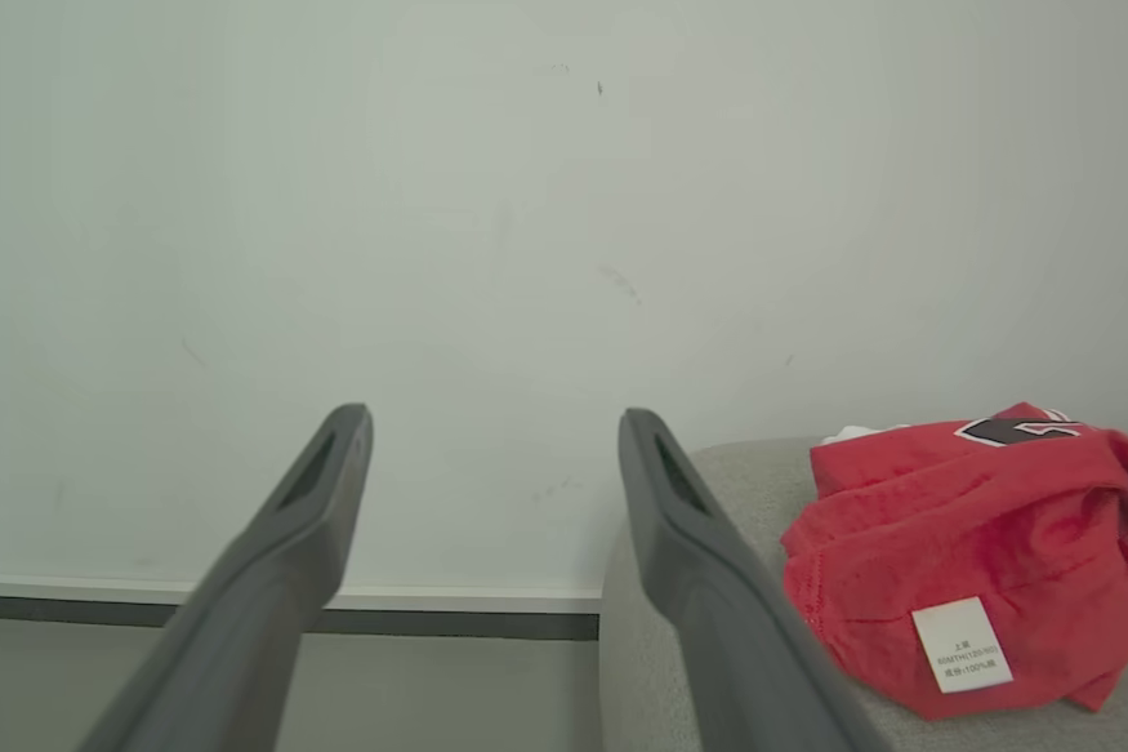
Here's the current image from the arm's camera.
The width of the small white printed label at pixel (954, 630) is 1.0 inches.
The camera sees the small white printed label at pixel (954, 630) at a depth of 9.6 inches.
